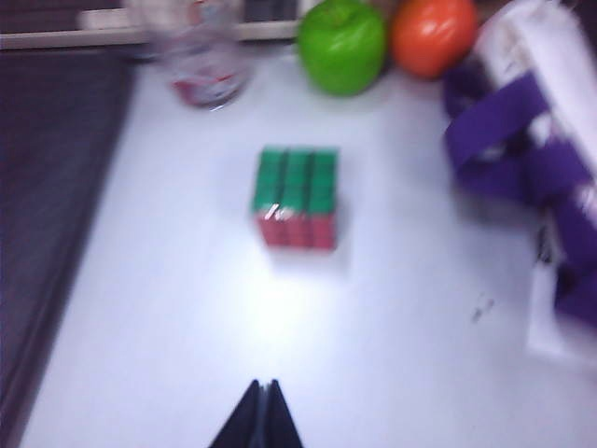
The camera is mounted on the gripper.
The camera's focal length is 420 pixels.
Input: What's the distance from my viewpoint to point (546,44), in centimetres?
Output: 29 cm
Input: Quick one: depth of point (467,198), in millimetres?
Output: 342 mm
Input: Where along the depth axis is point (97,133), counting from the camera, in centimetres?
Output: 38 cm
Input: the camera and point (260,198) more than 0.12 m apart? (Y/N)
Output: Y
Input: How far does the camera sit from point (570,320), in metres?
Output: 0.27 m
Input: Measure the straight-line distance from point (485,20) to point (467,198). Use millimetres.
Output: 152 mm
